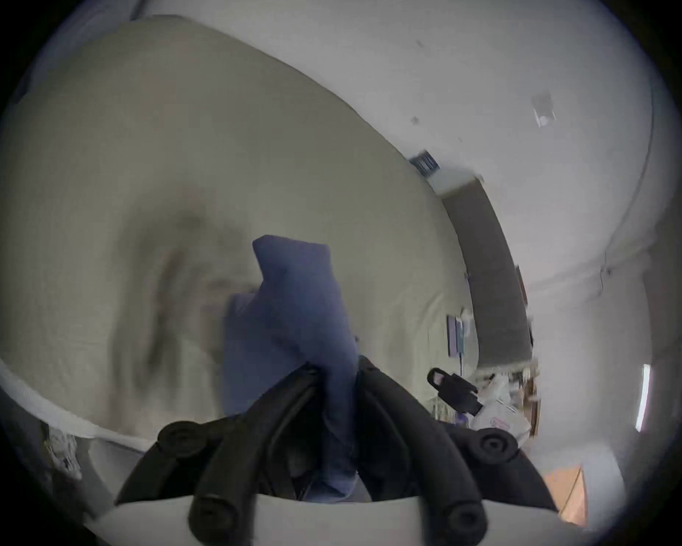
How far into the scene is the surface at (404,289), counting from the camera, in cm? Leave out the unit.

56.4

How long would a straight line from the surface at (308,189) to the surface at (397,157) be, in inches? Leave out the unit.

29.7

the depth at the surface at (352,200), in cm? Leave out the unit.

51.0

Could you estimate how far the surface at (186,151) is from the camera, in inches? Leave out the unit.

9.5

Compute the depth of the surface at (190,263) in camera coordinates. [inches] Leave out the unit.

8.9

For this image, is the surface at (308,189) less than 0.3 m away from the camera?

no

